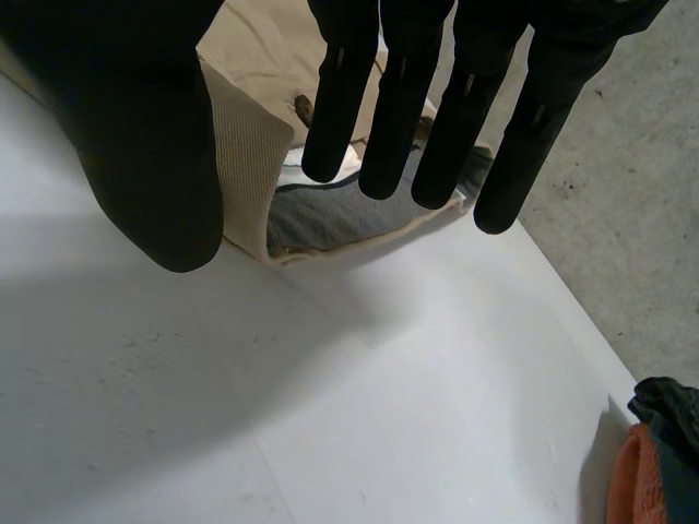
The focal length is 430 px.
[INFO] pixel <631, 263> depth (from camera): 0.52 meters.
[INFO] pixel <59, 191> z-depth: 0.12 meters.
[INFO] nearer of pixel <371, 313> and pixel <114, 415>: Pixel <114, 415>.
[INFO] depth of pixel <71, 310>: 0.11 meters.
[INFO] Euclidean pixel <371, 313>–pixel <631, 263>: 0.47 meters.
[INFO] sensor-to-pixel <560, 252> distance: 0.57 meters.
